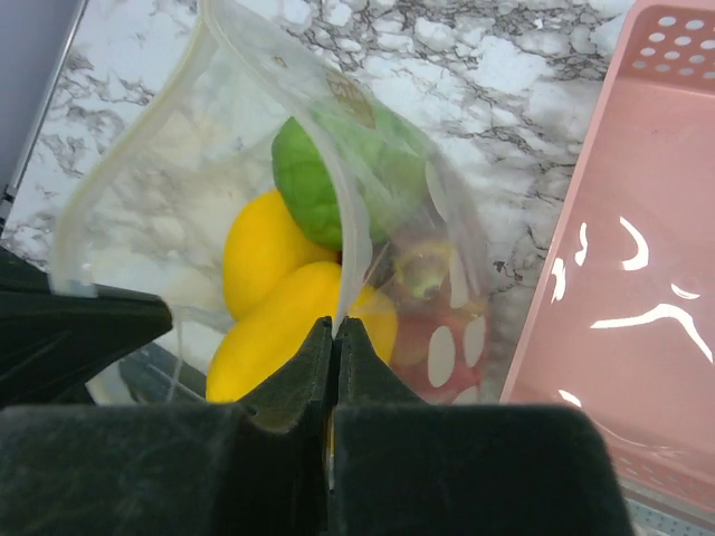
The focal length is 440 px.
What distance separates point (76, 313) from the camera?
0.156m

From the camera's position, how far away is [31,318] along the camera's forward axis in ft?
0.480

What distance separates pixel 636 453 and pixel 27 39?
727 mm

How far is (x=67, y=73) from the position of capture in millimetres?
482

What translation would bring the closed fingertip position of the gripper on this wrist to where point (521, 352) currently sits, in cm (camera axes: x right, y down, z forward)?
(10.5, 3.1, 12.1)

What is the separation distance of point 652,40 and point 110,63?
50.1 centimetres

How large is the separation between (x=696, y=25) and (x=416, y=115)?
0.627 ft

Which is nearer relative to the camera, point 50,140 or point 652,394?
point 652,394

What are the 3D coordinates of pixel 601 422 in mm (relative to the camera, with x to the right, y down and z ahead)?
(181, 114, 325)

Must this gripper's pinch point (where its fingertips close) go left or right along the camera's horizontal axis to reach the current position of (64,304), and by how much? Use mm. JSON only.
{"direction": "left", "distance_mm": 100}

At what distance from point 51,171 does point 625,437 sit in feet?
2.009

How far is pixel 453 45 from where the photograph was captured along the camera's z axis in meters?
0.365

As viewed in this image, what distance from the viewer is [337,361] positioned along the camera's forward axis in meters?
0.106

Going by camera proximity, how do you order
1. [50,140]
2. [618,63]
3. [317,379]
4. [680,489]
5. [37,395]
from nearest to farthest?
[317,379]
[37,395]
[618,63]
[680,489]
[50,140]

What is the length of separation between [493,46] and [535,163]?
0.343 ft

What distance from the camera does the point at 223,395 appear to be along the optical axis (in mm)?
172

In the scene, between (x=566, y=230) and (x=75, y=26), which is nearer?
(x=566, y=230)

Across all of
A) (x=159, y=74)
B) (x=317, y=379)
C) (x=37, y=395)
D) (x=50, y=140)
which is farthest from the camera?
(x=50, y=140)

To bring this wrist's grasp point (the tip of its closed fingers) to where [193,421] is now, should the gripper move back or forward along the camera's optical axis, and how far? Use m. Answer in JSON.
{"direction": "back", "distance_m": 0.117}

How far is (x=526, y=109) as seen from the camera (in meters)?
0.348

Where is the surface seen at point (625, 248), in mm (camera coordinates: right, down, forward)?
(197, -17, 324)

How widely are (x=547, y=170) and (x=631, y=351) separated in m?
0.150

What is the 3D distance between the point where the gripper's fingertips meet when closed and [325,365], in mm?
50

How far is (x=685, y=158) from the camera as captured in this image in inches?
12.41

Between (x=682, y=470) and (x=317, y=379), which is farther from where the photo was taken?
(x=682, y=470)

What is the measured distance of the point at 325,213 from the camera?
18.4cm

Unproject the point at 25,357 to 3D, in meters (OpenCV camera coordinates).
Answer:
(-0.119, 0.031, 0.154)
